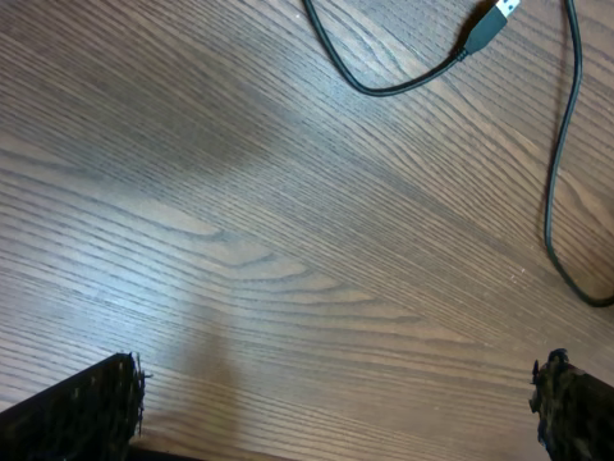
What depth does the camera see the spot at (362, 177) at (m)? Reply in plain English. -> The range from the camera to the spot at (362, 177) is 0.286 m.
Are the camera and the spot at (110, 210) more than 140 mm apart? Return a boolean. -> True
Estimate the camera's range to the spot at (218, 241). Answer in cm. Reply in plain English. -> Measured from the camera, the spot at (218, 241) is 28.8 cm away.
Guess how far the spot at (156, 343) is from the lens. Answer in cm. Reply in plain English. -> Seen from the camera, the spot at (156, 343) lies at a depth of 31.3 cm.
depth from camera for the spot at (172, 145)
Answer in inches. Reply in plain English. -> The distance between the lens and the spot at (172, 145) is 10.1 in.
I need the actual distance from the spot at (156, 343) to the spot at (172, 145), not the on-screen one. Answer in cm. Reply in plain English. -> The 3D distance between the spot at (156, 343) and the spot at (172, 145) comes to 14.8 cm.
